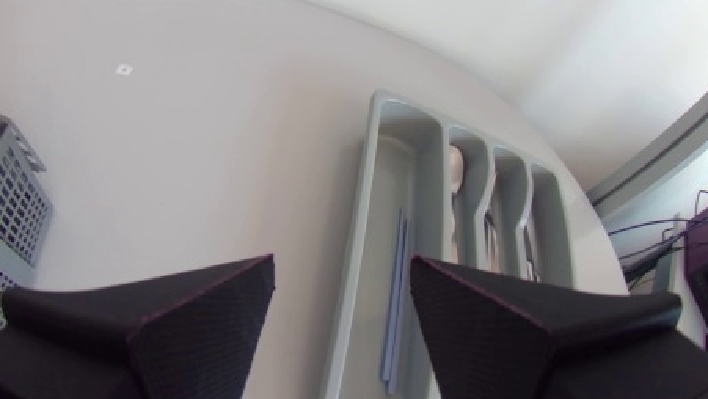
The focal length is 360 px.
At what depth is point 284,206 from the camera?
0.330 m

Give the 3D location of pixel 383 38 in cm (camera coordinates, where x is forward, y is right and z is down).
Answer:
(54.4, 5.0, -26.4)

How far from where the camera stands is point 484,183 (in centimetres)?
38.6

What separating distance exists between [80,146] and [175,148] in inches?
3.98

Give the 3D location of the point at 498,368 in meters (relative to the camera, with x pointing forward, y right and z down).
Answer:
(0.064, 0.030, 0.035)

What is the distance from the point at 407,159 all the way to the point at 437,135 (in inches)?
1.91

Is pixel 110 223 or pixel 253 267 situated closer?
pixel 253 267

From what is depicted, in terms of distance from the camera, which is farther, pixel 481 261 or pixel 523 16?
pixel 523 16

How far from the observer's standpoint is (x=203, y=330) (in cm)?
7.1

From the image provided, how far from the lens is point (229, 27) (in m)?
0.424

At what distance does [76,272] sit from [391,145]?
35.6 cm

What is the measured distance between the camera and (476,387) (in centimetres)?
7.3

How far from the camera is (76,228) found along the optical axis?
238mm

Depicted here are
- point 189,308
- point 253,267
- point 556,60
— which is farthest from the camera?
point 556,60

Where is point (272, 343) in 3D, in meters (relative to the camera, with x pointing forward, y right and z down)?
(0.266, -0.064, 0.116)

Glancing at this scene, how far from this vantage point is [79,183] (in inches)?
10.06

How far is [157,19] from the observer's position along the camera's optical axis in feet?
1.258

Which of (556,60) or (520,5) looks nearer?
(520,5)

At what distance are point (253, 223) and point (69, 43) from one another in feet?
1.123

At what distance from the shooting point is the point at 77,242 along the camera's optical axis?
0.233m

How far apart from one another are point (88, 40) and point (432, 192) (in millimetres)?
457

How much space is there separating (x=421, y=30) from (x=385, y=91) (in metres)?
0.275

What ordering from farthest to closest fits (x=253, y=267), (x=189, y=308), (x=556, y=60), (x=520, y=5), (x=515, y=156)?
1. (x=556, y=60)
2. (x=520, y=5)
3. (x=515, y=156)
4. (x=253, y=267)
5. (x=189, y=308)
